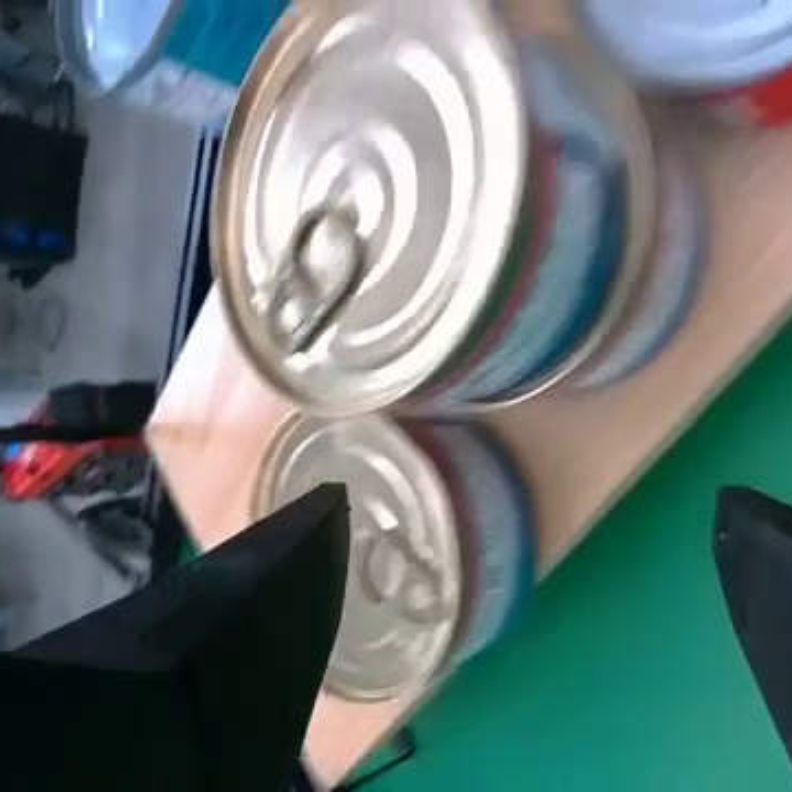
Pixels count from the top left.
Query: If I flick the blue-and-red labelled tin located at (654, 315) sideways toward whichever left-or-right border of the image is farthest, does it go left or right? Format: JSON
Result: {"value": "left"}
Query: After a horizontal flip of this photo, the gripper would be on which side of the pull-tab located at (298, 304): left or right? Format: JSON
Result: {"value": "left"}
